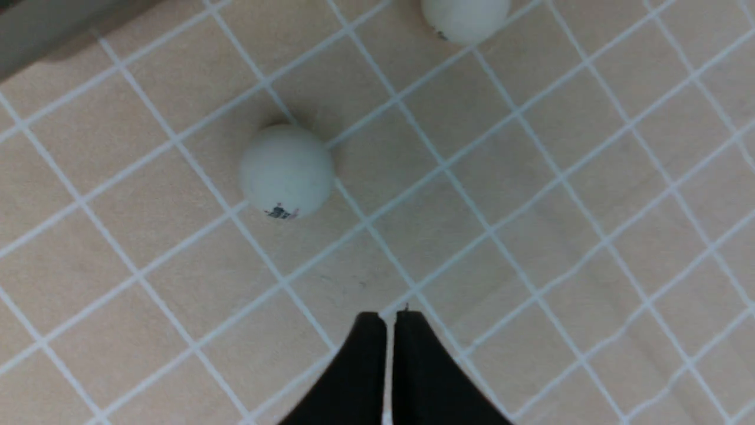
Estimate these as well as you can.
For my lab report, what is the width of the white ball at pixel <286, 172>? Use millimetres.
approximately 37 millimeters
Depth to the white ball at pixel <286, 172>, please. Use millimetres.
approximately 208 millimeters
